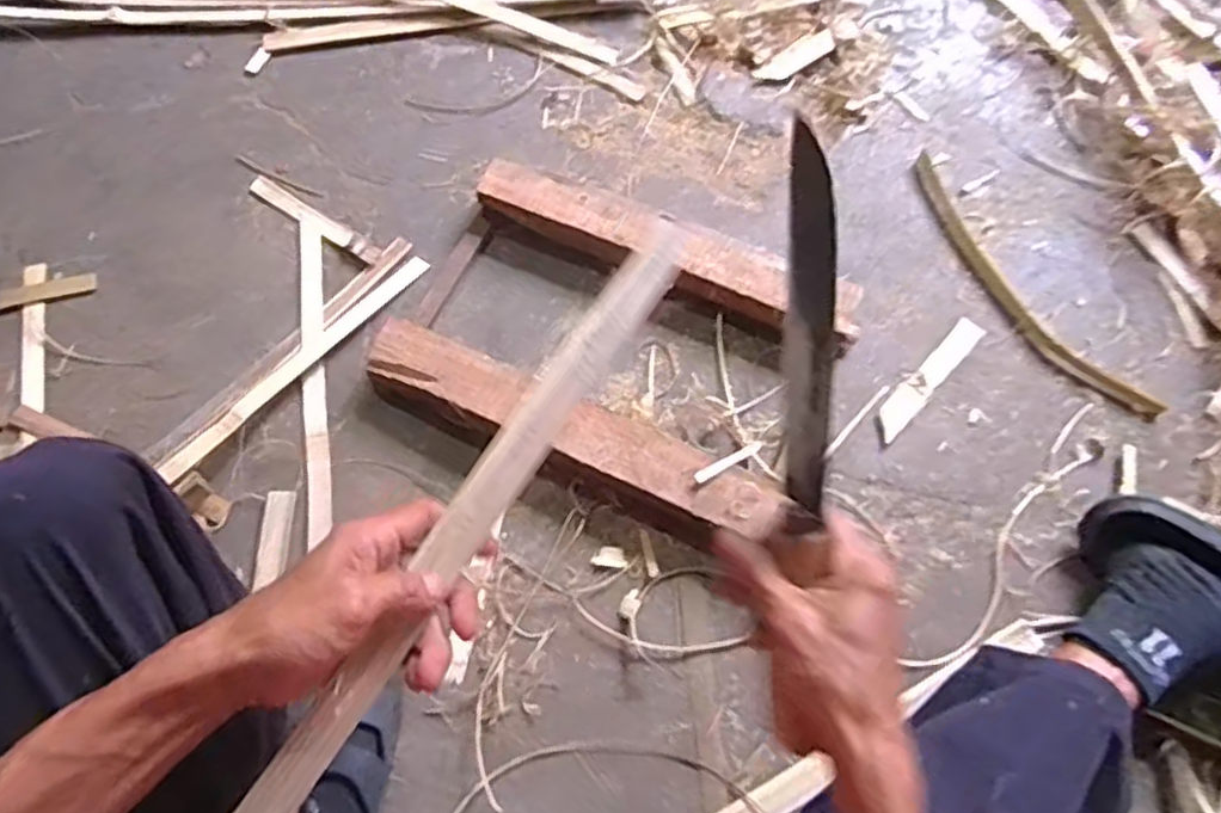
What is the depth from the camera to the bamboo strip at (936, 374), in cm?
77.4
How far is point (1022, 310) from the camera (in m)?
0.809
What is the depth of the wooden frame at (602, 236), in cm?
76.9
